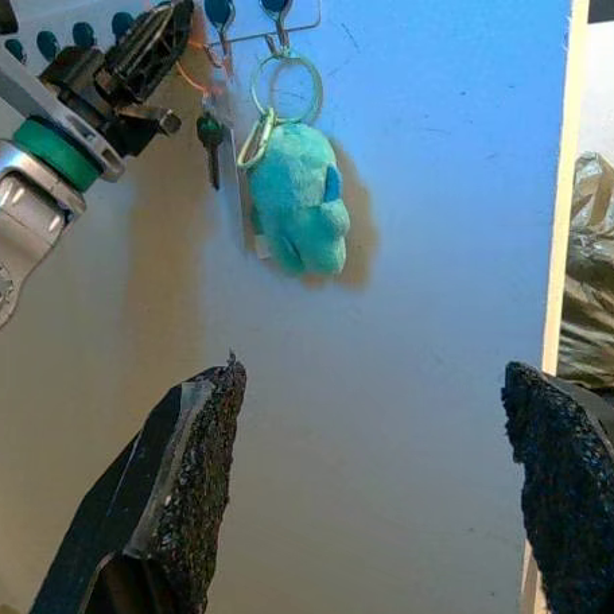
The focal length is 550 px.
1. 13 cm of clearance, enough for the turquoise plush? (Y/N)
Y.
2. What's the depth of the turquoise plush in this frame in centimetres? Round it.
~33 cm.
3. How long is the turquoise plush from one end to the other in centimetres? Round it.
~9 cm.
